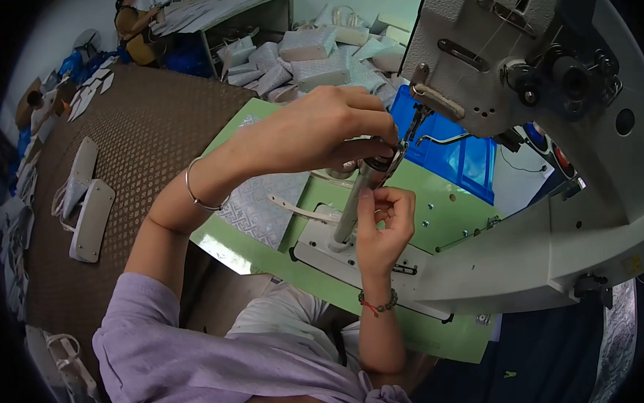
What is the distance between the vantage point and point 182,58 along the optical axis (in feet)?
6.428

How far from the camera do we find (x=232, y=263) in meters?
0.593

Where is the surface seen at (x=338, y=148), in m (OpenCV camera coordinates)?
(0.013, -0.044, 0.182)

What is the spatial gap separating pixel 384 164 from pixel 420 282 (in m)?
0.488

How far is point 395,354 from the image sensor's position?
0.912 feet

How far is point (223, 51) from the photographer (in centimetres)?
165.1

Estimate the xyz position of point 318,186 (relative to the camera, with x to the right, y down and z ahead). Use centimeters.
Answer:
(-1.2, -4.5, 69.2)

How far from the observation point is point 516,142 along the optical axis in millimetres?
144

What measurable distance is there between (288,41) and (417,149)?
111.2 cm

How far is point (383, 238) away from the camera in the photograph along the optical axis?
248 mm

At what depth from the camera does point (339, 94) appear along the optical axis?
16.0 cm

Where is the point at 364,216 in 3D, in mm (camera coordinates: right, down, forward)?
(48, 17, 249)

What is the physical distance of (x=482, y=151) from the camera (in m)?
0.789

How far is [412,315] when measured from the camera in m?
0.563
